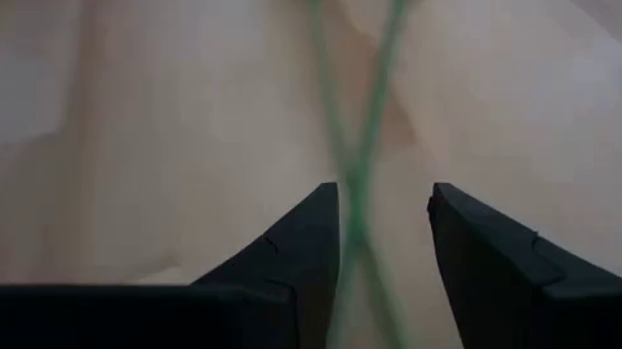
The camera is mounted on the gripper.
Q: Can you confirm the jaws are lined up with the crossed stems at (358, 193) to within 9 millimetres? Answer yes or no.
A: no
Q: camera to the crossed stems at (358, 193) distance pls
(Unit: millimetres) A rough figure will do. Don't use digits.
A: one hundred forty-seven millimetres
